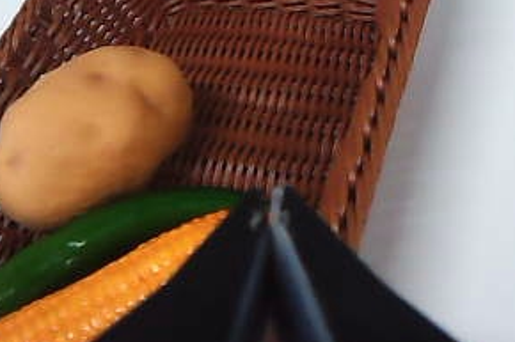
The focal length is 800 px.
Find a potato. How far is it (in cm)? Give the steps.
Position in the image: (86, 137)
Endpoints: (55, 69), (117, 193)
Span in pixels = √((117 − 55)² + (193 − 69)²) = 139 px
Physical span ≈ 6.2 cm
Depth = focal length × physical span / span in pixels = 800 × 6.2 / 139 = 35.7 cm
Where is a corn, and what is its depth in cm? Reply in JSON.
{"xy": [50, 330], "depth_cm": 27.4}
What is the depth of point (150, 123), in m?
0.340
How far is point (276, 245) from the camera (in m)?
0.111
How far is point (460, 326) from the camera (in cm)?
31.2
